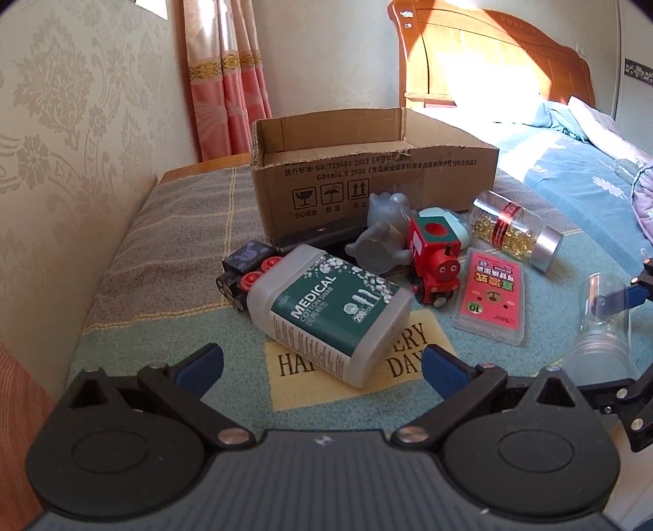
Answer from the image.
Query: Taking depth into account, what's the distance between point x=410, y=169 and point x=324, y=405? Report lengths in centimetres.
Result: 21 centimeters.
Query: Please report the distance between the lens and point x=410, y=169. Report lengths in centimetres.
Result: 26 centimeters.
Query: Which one's further back, point x=160, y=144 or point x=469, y=387?
Result: Point x=160, y=144.
